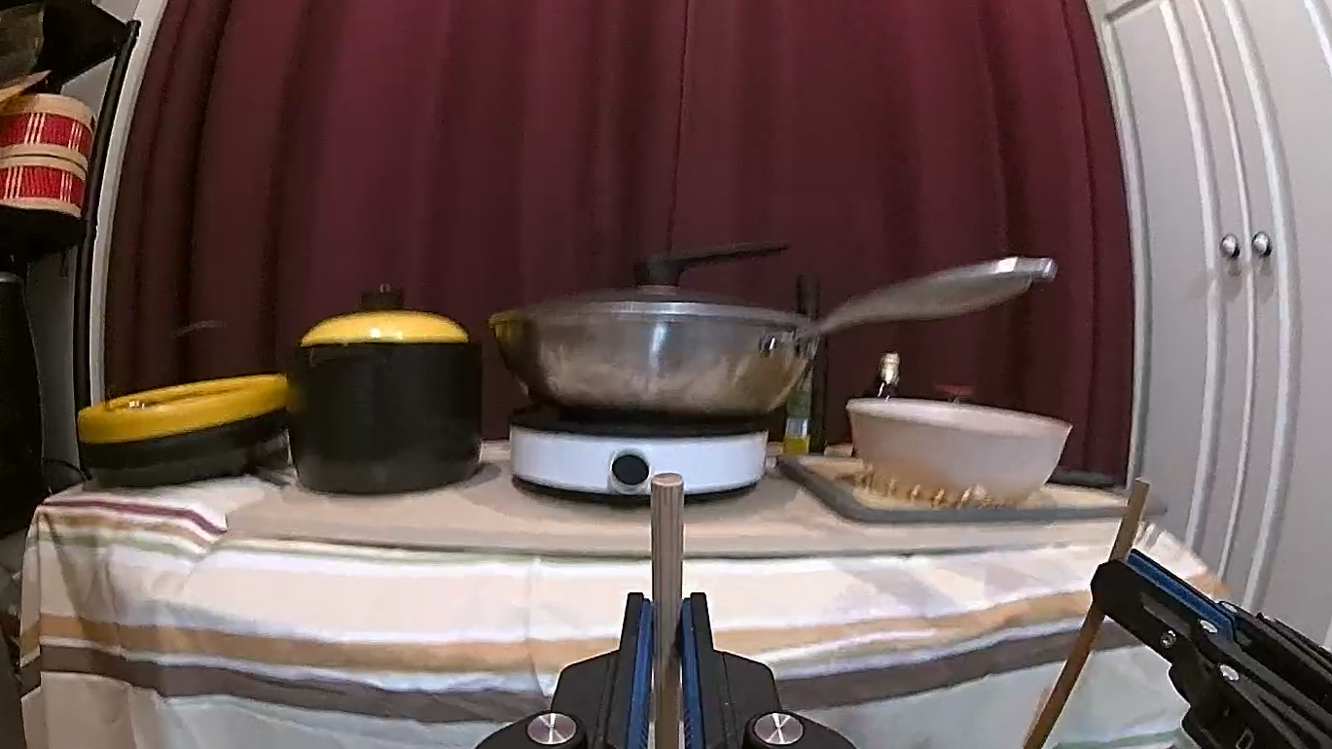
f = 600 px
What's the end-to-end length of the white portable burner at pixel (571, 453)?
~22.7cm.
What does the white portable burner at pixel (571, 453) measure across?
~6.2cm.
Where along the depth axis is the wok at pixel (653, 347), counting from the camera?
~44.3cm.
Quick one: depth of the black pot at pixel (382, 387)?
~49.6cm.
